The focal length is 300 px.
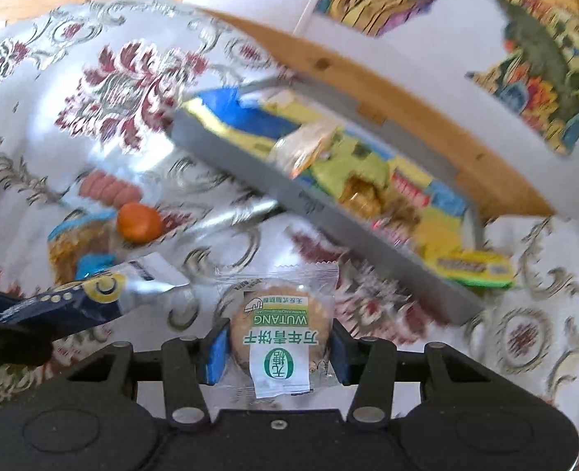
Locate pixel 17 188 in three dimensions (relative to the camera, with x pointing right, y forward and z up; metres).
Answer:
(-0.246, 0.196, 0.047)

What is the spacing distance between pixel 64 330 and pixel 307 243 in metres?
0.195

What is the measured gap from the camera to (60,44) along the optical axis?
0.898 feet

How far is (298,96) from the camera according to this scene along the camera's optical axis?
1.519 ft

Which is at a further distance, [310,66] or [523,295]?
[310,66]

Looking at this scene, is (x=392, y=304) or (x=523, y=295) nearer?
(x=392, y=304)

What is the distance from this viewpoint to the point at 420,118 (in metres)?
0.418

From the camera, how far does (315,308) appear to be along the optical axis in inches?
5.20

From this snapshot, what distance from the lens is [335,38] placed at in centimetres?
47.3

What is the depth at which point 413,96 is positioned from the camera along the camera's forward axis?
41.1 centimetres

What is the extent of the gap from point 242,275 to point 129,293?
105 mm

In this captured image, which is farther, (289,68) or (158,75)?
(289,68)

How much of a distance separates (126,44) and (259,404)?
42.8 centimetres

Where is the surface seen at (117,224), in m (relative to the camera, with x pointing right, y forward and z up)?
(-0.133, 0.213, 0.010)

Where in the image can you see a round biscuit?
[279,330]

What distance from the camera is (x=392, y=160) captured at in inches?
17.20

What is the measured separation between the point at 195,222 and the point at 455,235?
32.6 centimetres

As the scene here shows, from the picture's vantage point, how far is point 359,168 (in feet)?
1.283
